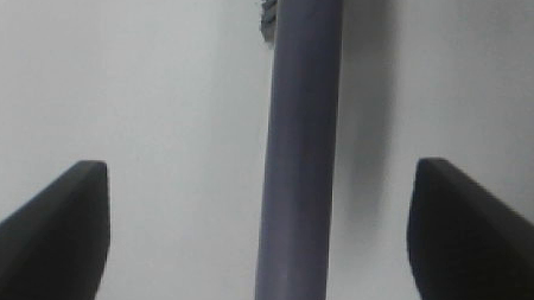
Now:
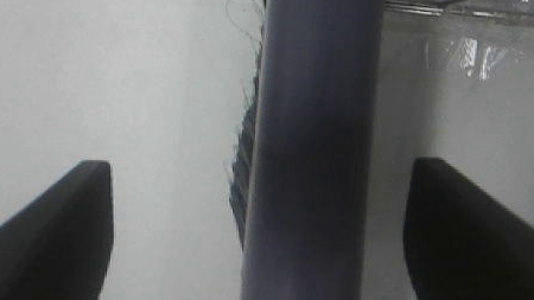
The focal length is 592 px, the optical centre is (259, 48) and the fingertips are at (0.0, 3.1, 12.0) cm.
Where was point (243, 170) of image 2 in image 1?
[270, 8]
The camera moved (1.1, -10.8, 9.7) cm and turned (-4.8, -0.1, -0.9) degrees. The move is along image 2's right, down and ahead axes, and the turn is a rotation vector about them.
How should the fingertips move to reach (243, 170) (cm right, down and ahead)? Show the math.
Same point in image 1: (270, 8)
Lens distortion: small
With the camera's turn undone = (270, 8) rotated by (4.8, 0.1, 0.9) degrees = (272, -42)
Parallax in y = -42 - 170 = -212 px
Pixels from centre = -42 - 48 = -90 px
Depth = (focal length * move down - pixels from centre * move ahead) / parallax = (592 * (-10.8) - (-90) * 9.7) / (-212) = (-6393.6 - (-873)) / (-212) = -5520.6 / (-212) = 26.0 cm
Right of the camera = (x - centre x) * depth / focal length = (243 - 259) * 26.0 / 592 = -0.7 cm
Down from the camera = (y - centre y) * depth / focal length = (170 - 48) * 26.0 / 592 = 5.4 cm
From the fingertips = (right, down, depth) - fingertips = (-0.7, 5.4, 26.0) - (0.0, 3.1, 12.0) = (-0.7, 2.3, 14.0) cm
Between the fingers? no
